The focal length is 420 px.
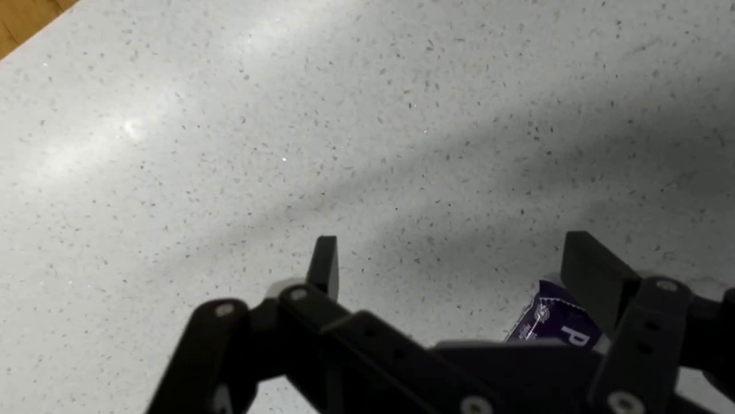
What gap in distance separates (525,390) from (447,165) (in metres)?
0.158

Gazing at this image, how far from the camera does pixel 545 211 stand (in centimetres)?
22.9

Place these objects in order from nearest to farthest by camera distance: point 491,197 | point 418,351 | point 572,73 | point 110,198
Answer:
1. point 418,351
2. point 572,73
3. point 491,197
4. point 110,198

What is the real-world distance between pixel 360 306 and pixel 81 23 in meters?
0.226

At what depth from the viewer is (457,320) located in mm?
254

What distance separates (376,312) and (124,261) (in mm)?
167

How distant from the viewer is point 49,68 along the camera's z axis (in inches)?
9.51

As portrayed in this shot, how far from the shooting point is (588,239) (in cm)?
14.6

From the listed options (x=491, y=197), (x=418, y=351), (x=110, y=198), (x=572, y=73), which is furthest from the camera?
(x=110, y=198)

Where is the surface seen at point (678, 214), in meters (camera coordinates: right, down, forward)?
(0.161, 0.007, 0.220)

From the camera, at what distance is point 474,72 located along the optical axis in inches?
8.38

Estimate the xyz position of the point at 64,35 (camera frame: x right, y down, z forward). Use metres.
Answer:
(-0.172, -0.093, 0.235)

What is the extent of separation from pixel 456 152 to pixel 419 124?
25mm

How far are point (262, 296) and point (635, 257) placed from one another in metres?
0.219

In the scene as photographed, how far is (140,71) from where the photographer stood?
0.235 m

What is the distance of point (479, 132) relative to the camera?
0.221 metres

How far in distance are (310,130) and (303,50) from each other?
0.137 feet

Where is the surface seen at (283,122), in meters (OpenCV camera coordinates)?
(-0.049, -0.044, 0.233)

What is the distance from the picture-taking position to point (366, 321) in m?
0.094

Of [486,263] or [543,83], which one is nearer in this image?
[543,83]

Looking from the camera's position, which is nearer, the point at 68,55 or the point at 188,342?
the point at 188,342

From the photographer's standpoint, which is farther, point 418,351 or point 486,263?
point 486,263

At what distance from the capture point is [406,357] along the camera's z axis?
0.270 ft
